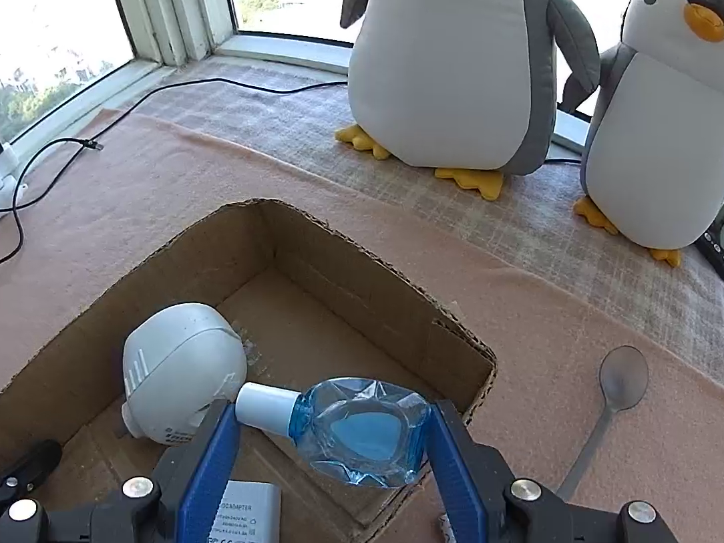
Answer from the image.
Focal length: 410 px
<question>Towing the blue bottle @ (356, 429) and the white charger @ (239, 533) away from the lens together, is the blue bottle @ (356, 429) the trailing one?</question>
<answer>Yes.</answer>
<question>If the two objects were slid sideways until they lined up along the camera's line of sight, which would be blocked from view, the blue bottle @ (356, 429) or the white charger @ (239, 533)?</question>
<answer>The white charger.</answer>
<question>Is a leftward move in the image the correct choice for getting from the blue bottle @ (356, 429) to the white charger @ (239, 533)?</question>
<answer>Yes.</answer>
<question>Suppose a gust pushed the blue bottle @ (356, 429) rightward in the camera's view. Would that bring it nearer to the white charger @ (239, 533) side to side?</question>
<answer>No.</answer>
